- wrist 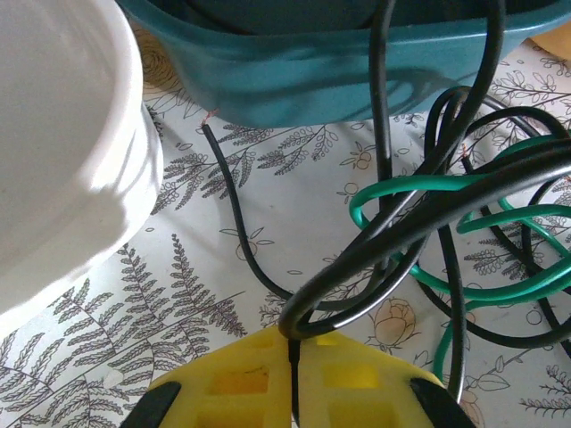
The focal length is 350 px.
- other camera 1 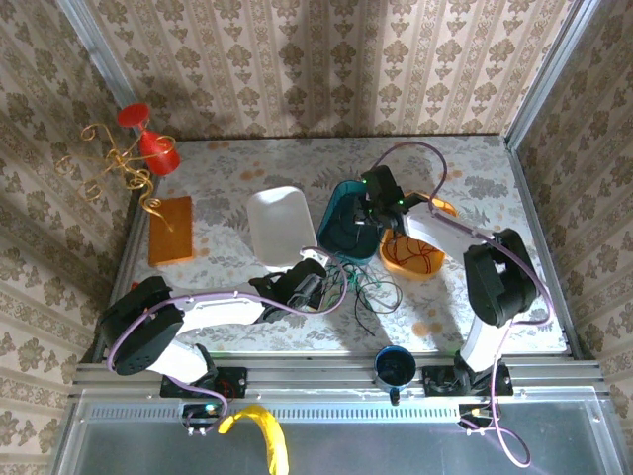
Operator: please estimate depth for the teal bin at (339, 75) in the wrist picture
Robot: About 4.3 in.
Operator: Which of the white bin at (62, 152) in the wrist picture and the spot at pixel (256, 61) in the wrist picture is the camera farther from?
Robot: The white bin at (62, 152) in the wrist picture.
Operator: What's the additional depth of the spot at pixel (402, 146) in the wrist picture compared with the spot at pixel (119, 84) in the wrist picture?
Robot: About 2.8 in.
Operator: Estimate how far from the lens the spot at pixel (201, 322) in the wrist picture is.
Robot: About 5.3 in.
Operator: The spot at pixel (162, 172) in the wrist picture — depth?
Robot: About 5.9 in.
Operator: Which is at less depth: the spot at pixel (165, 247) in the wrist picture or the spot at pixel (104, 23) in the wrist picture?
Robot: The spot at pixel (104, 23) in the wrist picture.
